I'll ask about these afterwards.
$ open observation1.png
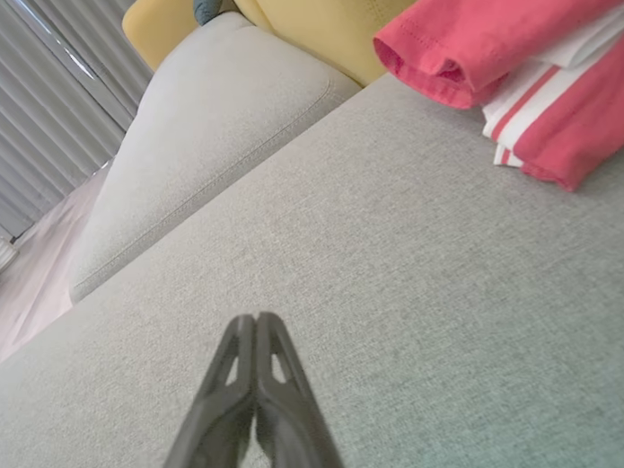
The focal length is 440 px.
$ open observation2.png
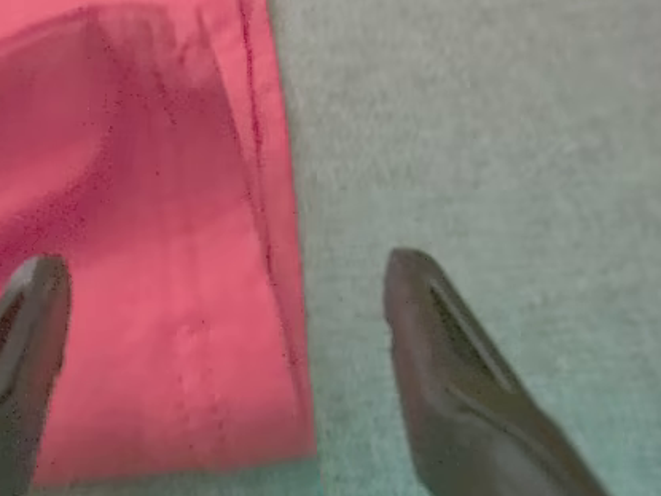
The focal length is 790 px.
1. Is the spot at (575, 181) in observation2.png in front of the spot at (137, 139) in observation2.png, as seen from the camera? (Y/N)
N
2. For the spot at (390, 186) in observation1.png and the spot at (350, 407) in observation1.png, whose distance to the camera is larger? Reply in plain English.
Comparing the spot at (390, 186) in observation1.png with the spot at (350, 407) in observation1.png, the object at greater depth is the spot at (390, 186) in observation1.png.
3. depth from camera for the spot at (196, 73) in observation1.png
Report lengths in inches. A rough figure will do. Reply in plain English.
Measured from the camera, the spot at (196, 73) in observation1.png is 49 inches away.
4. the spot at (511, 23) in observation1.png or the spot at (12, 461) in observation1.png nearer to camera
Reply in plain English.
Between the spot at (12, 461) in observation1.png and the spot at (511, 23) in observation1.png, the nearer to the camera turns out to be the spot at (511, 23) in observation1.png.
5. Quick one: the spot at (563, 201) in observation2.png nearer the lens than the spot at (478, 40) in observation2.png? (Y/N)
Y
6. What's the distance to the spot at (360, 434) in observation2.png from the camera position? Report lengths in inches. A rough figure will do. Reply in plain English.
The camera is separated from the spot at (360, 434) in observation2.png by 5 inches.
